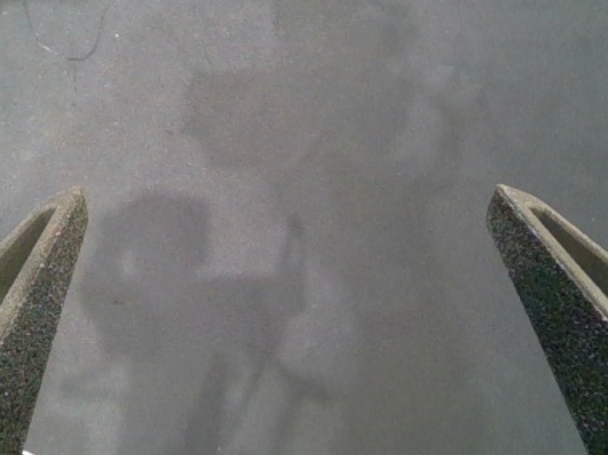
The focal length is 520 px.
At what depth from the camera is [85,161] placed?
284 millimetres

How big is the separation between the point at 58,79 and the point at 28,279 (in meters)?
0.23

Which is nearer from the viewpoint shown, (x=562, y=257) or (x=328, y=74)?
(x=562, y=257)

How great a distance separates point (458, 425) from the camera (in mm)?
354

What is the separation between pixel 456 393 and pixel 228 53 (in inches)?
10.16

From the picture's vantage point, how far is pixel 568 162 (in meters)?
0.36

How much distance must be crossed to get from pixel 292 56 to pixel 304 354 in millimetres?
181

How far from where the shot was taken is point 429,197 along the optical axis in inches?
13.27

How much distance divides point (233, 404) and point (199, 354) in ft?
0.12

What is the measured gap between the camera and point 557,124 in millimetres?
355

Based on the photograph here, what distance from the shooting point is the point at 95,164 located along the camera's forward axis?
286 millimetres

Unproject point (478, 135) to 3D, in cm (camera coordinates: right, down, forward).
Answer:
(10.8, -5.8, 34.2)

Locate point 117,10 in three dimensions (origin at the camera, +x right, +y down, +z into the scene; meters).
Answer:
(-0.105, -0.123, 0.283)

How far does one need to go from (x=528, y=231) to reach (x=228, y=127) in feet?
0.72

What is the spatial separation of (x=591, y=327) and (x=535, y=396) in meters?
0.31

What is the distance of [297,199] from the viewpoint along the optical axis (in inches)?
12.46

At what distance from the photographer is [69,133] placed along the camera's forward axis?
281mm

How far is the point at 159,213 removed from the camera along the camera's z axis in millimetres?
297

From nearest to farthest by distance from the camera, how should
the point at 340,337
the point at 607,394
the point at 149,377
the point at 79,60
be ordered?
the point at 607,394, the point at 79,60, the point at 149,377, the point at 340,337

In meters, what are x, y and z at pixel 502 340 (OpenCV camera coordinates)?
(0.128, 0.074, 0.357)

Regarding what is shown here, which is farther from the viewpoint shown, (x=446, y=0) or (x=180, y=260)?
(x=446, y=0)

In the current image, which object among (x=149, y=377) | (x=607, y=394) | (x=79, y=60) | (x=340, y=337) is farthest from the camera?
(x=340, y=337)
